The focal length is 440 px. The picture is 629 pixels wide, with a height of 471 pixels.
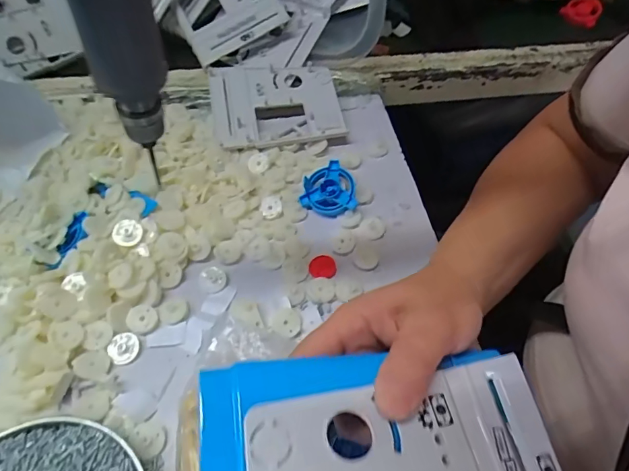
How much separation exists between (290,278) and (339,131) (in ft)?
0.619

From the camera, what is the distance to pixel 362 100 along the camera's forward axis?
1.764 ft

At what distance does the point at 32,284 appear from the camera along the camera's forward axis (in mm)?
339

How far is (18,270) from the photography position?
0.355 metres

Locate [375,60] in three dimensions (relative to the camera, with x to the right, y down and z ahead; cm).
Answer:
(7.8, -22.4, 56.5)

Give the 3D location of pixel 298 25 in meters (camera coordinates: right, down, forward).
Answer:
(-0.021, -0.265, 0.555)

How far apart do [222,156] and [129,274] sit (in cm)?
16.2

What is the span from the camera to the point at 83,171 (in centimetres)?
41.7

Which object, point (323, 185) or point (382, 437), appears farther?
point (323, 185)

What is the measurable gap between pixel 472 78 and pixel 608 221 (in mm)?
380

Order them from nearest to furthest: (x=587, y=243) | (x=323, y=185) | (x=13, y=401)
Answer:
(x=587, y=243), (x=13, y=401), (x=323, y=185)

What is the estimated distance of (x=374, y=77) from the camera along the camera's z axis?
0.548 metres

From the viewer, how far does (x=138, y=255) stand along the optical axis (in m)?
0.370

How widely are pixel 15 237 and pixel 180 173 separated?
14.8 centimetres

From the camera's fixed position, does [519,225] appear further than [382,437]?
Yes

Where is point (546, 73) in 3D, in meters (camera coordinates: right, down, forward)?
(0.308, -0.215, 0.586)

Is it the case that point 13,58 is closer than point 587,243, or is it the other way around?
point 587,243

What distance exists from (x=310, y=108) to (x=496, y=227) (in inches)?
10.81

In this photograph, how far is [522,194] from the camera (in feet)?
1.077

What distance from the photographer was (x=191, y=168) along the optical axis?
44.5 centimetres

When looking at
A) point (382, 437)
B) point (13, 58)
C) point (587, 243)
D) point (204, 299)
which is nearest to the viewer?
point (382, 437)

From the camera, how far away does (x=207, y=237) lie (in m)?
0.395

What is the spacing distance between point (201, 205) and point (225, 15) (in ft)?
0.915
